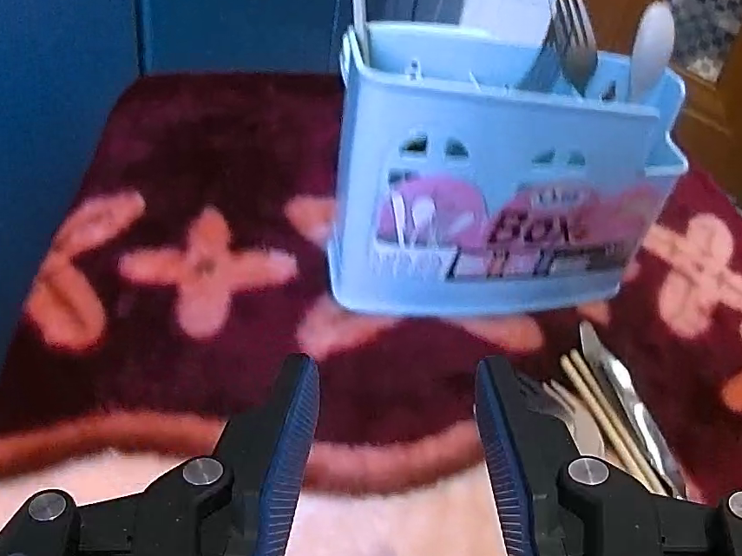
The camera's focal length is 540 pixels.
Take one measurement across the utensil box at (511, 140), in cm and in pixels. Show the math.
Real span ≈ 15.3 cm
Edges: (499, 313), (518, 44)
Span in pixels = √((518 - 499)² + (313 - 44)²) = 270 px
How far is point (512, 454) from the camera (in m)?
0.086
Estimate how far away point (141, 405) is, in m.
0.216
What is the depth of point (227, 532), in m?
0.067
